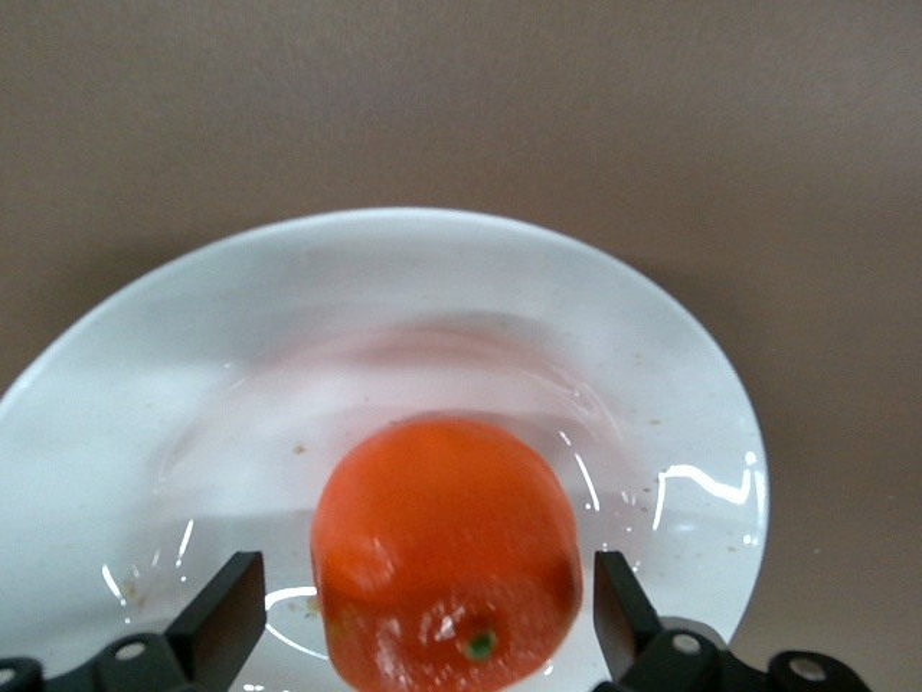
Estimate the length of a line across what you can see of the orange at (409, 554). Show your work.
Actual span ≈ 7.0 cm
Endpoints: (311, 554), (578, 554)
Span in the image = 578 - 311 = 267 px
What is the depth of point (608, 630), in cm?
13.3
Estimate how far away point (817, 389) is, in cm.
20.4
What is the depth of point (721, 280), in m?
0.181
